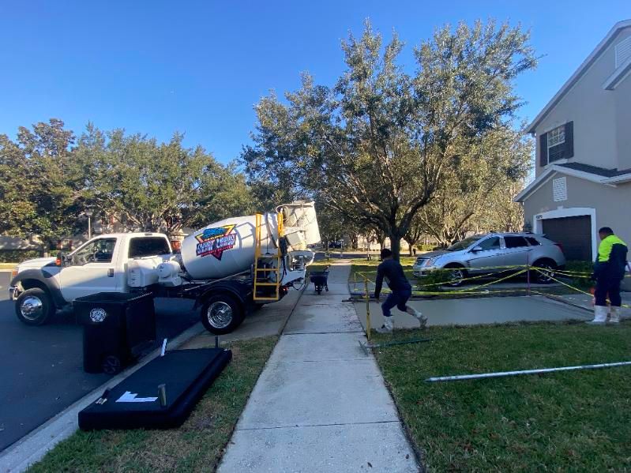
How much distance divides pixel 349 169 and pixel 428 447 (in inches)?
591

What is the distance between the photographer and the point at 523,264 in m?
13.0

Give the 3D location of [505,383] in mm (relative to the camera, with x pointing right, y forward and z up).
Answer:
(2091, 4434, -1620)

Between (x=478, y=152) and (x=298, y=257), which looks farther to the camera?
(x=478, y=152)

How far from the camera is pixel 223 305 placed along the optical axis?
7.82 meters

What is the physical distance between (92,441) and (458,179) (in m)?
16.3

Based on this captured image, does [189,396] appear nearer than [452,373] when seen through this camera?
Yes

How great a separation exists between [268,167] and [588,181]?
12173 millimetres

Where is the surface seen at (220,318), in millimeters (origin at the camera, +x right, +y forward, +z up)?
(-1854, 7863, -1607)

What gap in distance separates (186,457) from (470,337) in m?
4.79

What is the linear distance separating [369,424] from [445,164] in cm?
1370

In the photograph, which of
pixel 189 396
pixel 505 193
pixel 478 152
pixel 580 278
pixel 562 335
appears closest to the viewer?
pixel 189 396

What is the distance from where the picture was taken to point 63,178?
101ft

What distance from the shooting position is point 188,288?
27.9ft

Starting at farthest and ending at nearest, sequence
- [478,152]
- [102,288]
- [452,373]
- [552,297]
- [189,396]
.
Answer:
1. [478,152]
2. [552,297]
3. [102,288]
4. [452,373]
5. [189,396]

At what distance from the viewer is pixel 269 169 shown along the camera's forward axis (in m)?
18.4

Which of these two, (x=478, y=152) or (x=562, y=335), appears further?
(x=478, y=152)

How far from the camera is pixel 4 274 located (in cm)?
2322

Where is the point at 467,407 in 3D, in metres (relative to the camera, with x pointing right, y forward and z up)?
(1.48, 3.89, -1.66)

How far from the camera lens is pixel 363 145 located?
658 inches

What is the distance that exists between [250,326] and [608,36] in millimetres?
14665

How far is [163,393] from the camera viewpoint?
3.78 m

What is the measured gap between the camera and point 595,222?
12.0 m
